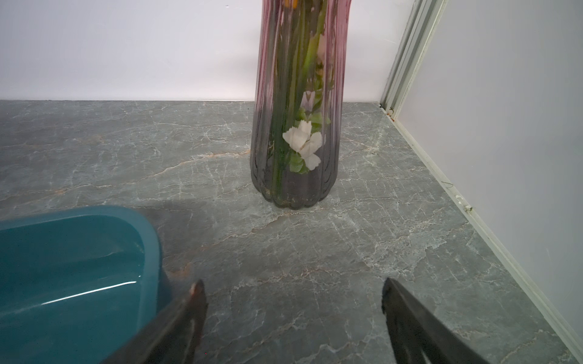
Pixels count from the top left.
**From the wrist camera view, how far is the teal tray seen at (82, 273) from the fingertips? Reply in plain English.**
Measured at the fingertips, my distance to the teal tray is 0.159 m.

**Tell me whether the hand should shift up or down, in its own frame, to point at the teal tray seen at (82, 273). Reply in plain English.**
In the gripper frame, pointing straight at the teal tray seen at (82, 273) requires the gripper to move down.

